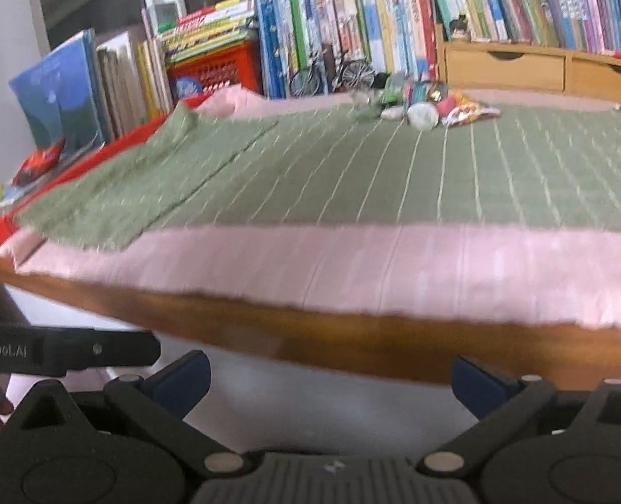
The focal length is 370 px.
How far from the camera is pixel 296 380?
300 mm

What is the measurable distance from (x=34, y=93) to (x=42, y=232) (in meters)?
0.394

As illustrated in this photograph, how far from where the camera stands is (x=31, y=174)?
463 mm

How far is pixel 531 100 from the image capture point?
493 mm

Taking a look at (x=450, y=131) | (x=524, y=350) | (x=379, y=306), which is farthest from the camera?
(x=450, y=131)

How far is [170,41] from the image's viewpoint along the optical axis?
719mm

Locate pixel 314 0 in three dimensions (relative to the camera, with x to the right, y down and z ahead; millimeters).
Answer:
(0, -500, 629)

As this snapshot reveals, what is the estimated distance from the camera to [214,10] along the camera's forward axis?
665 millimetres

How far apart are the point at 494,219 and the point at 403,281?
0.089 m

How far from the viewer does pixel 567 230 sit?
0.691ft

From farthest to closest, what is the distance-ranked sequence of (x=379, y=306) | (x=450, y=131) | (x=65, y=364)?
1. (x=450, y=131)
2. (x=379, y=306)
3. (x=65, y=364)

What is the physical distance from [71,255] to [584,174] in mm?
489

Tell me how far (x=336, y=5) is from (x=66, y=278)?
26.18 inches

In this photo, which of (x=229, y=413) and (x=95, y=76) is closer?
(x=229, y=413)

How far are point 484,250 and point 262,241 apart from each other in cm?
15.1

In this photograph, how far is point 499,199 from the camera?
0.258m

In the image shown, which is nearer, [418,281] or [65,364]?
[65,364]

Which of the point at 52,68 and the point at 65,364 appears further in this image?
the point at 52,68

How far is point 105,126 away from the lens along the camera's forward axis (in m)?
0.564

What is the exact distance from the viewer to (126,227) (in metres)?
0.335

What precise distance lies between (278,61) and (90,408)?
0.759 meters

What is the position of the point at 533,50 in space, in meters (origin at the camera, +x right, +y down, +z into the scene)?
(0.396, -0.371, 0.526)

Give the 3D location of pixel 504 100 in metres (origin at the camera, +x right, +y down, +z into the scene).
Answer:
(0.299, -0.241, 0.502)
